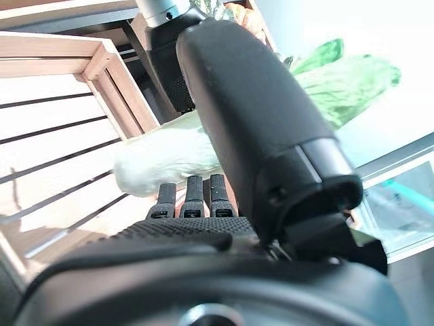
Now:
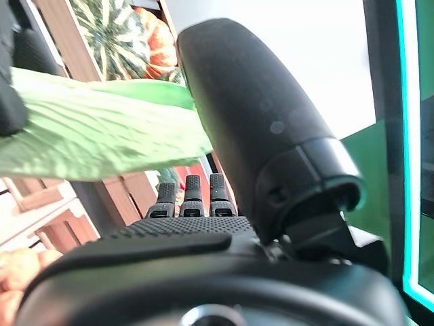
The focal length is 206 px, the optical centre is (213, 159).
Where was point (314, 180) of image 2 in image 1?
on the gripper
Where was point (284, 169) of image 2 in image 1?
on the gripper
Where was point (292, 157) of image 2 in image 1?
on the gripper
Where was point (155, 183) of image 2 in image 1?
hidden
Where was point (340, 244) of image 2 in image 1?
on the gripper
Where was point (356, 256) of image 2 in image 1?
on the gripper
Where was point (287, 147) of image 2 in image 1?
on the gripper
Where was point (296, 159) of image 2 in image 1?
on the gripper
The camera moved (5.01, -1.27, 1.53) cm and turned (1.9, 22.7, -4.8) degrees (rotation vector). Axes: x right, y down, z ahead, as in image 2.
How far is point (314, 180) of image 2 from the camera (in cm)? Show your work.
Same point in image 1: it moves with the camera, so can't triangulate
Depth ≈ 5.1 cm
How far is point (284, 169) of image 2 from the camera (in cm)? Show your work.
Same point in image 1: it moves with the camera, so can't triangulate
Depth ≈ 5.5 cm
